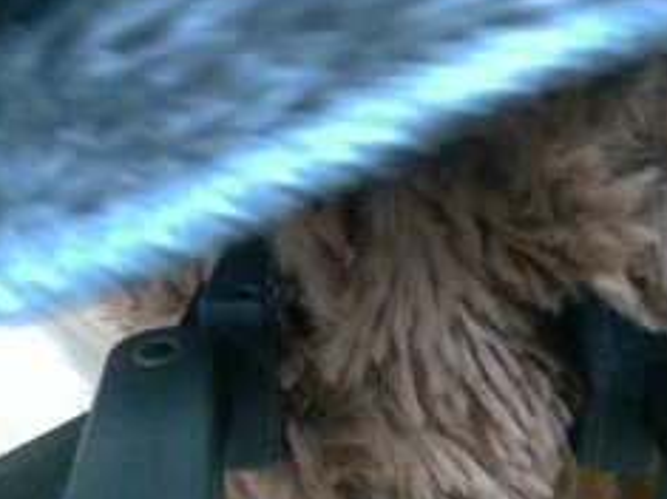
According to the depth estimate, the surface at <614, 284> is 7 centimetres from the camera.
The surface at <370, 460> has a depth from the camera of 8 centimetres.
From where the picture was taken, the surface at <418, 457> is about 8 centimetres away.
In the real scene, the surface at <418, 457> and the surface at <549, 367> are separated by 2 centimetres, point to point.
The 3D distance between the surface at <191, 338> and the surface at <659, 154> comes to 6 centimetres.
